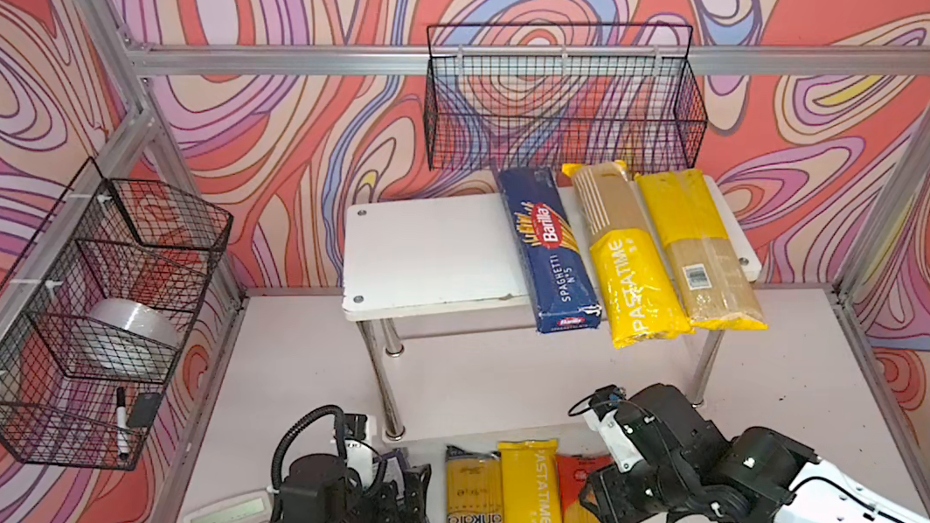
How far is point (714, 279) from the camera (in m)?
0.73
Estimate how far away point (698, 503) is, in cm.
56.1
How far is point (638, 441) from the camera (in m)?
0.61
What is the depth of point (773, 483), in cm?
52.4
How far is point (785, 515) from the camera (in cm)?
51.2
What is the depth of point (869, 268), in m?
1.22
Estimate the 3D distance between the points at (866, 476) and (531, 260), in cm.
65.9
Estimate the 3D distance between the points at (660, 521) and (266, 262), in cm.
85.0
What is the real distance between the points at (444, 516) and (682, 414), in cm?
46.1
